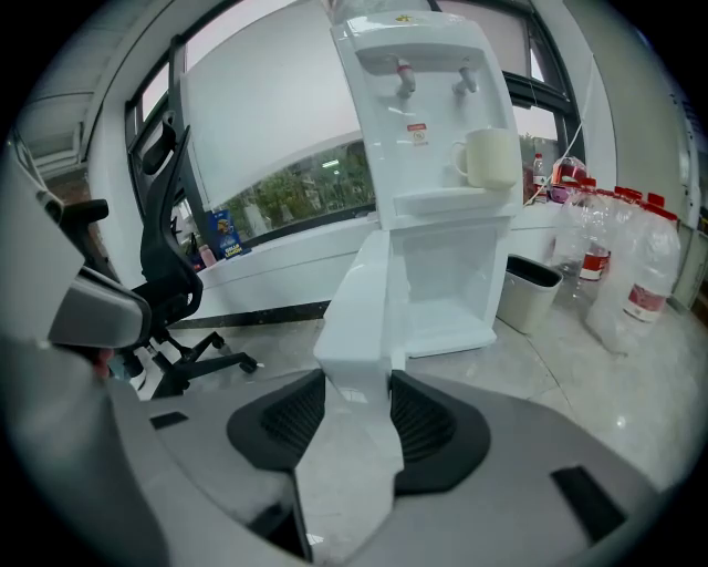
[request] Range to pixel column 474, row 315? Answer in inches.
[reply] approximately 18.1 in
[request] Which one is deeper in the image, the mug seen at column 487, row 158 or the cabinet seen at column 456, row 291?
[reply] the cabinet
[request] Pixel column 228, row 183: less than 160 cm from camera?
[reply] yes
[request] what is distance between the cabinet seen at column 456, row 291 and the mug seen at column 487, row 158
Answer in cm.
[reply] approximately 44.3 cm
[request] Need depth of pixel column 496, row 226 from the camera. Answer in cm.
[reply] approximately 28.9 cm
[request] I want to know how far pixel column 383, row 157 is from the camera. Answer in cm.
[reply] approximately 23.4 cm
